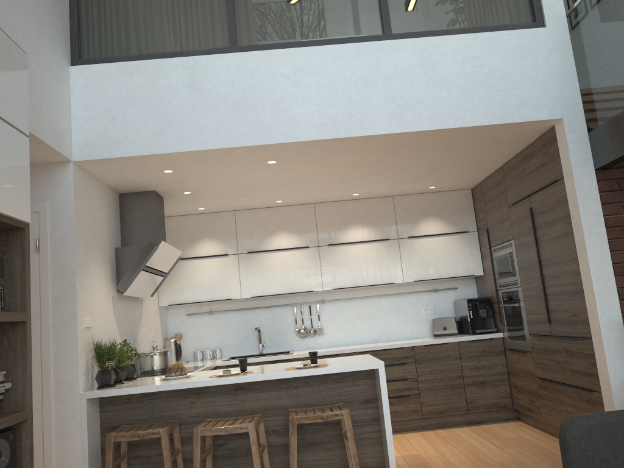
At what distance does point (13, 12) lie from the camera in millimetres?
3073

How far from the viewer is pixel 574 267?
3.87 metres

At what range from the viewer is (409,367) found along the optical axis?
532 centimetres

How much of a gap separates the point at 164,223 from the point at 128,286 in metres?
0.79

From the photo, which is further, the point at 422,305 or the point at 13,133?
the point at 422,305

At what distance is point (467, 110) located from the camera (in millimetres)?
3835

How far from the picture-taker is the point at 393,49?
3.90 metres

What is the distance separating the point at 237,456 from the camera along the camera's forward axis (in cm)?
365

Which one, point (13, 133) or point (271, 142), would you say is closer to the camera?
point (13, 133)

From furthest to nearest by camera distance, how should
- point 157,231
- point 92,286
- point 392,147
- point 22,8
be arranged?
point 157,231
point 392,147
point 92,286
point 22,8

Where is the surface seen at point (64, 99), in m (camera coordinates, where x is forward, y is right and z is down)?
(3.69, -1.69, -0.92)

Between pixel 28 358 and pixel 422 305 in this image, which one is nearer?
pixel 28 358

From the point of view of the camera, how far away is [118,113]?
3779mm

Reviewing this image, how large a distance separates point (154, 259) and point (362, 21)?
250 centimetres

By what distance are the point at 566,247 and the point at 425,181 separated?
1699 mm

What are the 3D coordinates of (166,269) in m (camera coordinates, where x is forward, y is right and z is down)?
(4.95, -1.34, 0.32)

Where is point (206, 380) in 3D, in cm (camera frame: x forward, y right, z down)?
(351, -69, 95)

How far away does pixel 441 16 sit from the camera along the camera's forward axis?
400 cm

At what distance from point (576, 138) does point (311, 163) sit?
194cm

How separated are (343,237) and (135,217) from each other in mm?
2184

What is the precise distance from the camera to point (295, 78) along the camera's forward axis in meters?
3.85

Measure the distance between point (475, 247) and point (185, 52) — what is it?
358cm

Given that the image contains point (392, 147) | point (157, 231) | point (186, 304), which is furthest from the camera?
point (186, 304)
